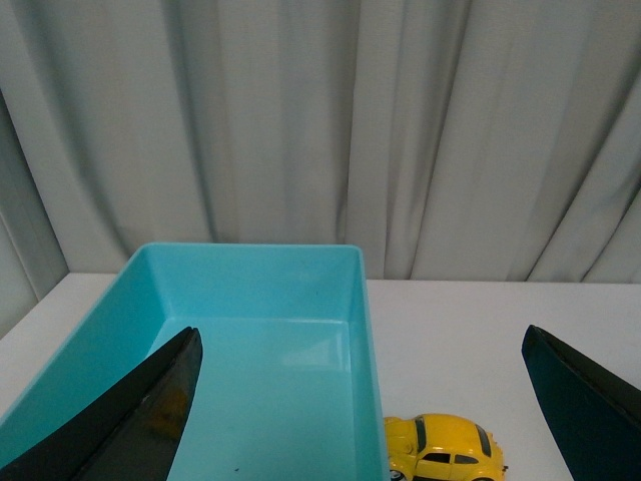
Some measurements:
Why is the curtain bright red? The curtain isn't bright red; it's a pale grey.
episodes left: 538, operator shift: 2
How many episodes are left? There are 538 episodes left.
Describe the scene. A pale table stands in front of a light grey curtain. An open bin and a little toy car are on the table, and the dark fingers of a gripper reach in from the lower left and right.
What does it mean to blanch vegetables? Boil briefly, then chill in ice water.
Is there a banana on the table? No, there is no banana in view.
Which horizontal and vertical shift centers the end effector on the yellow beetle toy at x=446, y=452? Right: 86 millimeters and down: 214 millimeters
